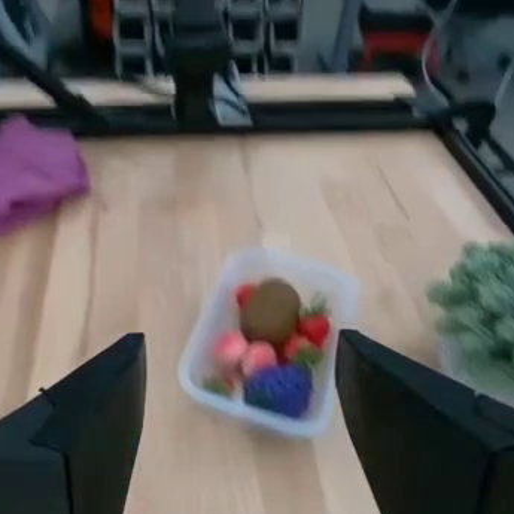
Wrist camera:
How wide is the brown kiwi, for grasping purposes, in centimetres?
Answer:
Roughly 4.9 cm.
How far apart are the brown kiwi at pixel (271,309) and the red strawberry at pixel (242,294) in real space, point to point, in centimetres?
Answer:
Roughly 4.4 cm.
Looking at this photo, what's the depth of the brown kiwi, in centimetres?
Answer:
Roughly 42.9 cm.
